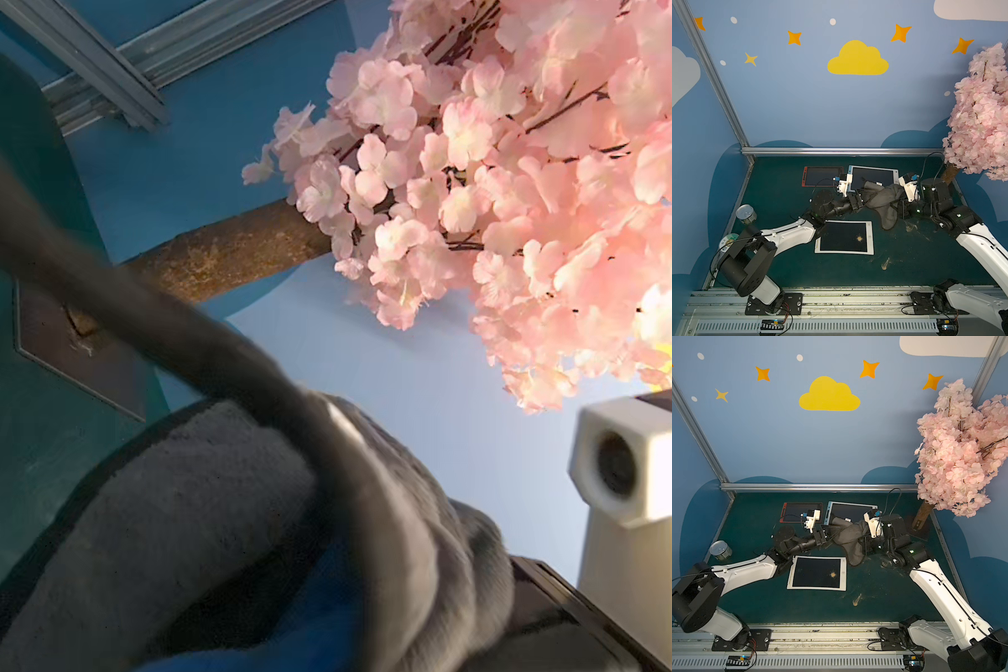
Measured from the camera, the farther of the point at (20, 473) and the point at (600, 660) is the point at (20, 473).
Along the camera's viewing axis, the point at (85, 159) is 0.65 m out.
The z-distance from the camera to the point at (102, 160) is 0.65 m.
